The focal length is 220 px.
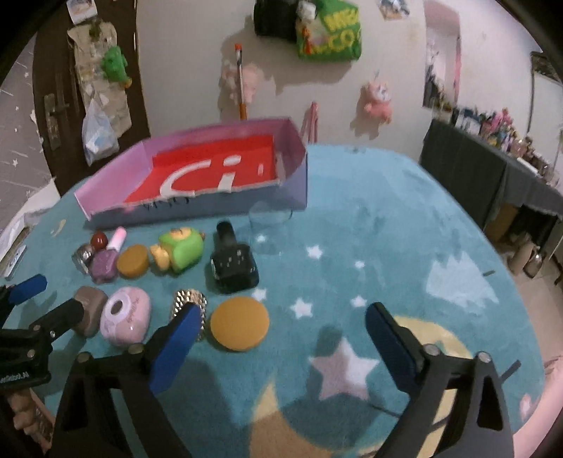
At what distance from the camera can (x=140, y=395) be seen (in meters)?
0.039

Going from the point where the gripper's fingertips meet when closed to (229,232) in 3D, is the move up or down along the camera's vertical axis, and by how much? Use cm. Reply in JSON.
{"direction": "up", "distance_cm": 4.7}

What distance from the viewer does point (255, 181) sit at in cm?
29.2

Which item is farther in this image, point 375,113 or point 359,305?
point 375,113

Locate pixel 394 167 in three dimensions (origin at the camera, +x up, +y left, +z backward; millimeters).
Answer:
(141, -205, -340)

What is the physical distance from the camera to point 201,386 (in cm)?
10.8

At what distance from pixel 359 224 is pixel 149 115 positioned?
1501mm

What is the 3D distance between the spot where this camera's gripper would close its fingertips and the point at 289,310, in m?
0.023

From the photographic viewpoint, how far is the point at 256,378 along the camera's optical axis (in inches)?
4.46

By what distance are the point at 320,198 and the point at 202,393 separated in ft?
0.773

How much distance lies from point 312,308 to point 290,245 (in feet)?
0.225

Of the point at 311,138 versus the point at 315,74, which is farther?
the point at 311,138

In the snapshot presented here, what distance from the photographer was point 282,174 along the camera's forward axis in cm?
30.9

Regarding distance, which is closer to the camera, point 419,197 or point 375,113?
point 419,197

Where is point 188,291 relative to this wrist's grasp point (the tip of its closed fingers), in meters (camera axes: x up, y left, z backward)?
(0.005, 0.066, -0.006)

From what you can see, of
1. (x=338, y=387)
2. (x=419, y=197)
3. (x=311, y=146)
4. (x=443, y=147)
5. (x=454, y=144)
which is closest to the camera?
(x=338, y=387)

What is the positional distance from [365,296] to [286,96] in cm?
120.0

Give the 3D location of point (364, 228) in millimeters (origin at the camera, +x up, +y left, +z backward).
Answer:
(16, -85, -213)

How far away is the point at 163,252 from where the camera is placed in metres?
0.160

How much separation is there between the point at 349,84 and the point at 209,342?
130.6cm

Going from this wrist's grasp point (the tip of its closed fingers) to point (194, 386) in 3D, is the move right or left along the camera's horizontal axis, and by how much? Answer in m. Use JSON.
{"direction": "left", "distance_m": 0.057}

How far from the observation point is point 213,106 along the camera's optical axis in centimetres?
103.5

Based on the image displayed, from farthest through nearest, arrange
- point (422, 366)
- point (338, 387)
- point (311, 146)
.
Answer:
point (311, 146)
point (338, 387)
point (422, 366)

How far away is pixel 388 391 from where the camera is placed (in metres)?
0.098

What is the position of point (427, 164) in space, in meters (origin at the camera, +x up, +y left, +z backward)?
(0.518, -0.936, -1.094)

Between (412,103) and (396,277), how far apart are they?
136.1 cm

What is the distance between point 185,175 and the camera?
336 millimetres
